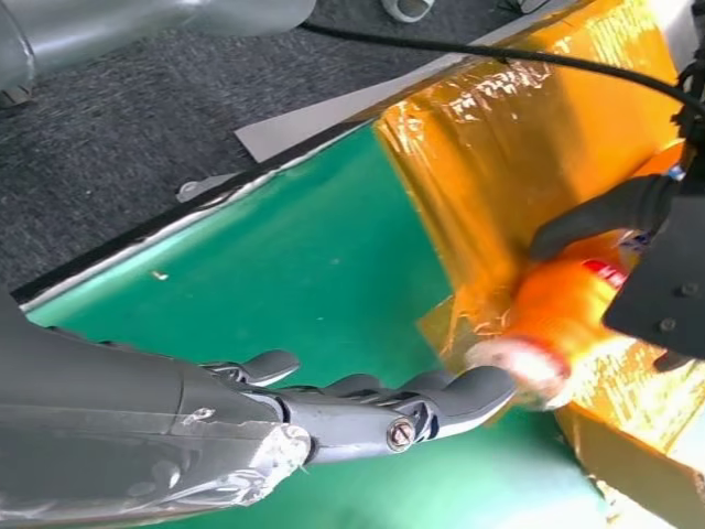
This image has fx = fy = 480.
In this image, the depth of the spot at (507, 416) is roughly 30.0 cm.
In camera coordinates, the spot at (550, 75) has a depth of 31.5 cm.
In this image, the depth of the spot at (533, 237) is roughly 29.9 cm.
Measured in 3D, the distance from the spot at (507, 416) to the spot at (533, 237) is 11.5 cm.
